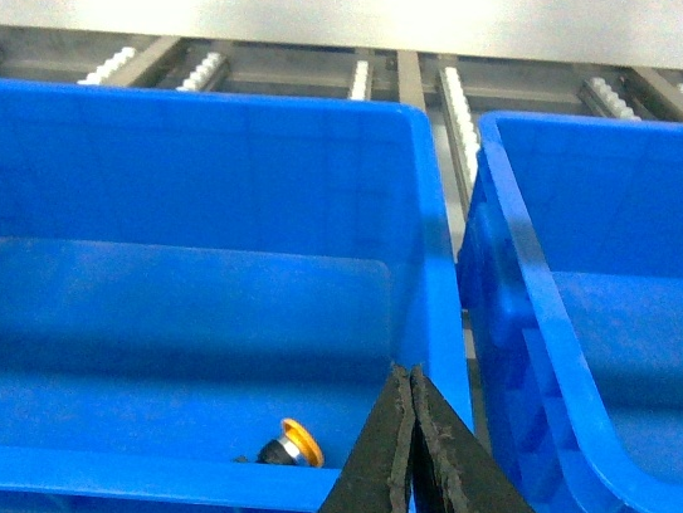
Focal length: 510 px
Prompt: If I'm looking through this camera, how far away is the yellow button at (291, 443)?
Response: about 315 mm

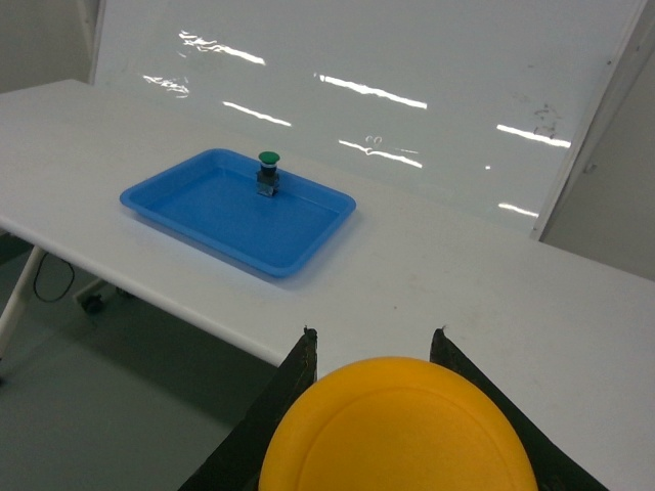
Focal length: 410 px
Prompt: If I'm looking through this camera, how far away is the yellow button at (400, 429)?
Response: about 66 mm

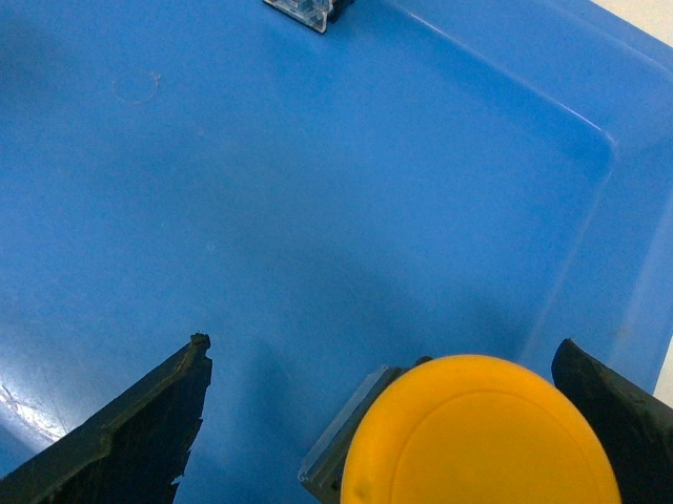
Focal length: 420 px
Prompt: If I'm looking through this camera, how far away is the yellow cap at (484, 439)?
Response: about 61 mm

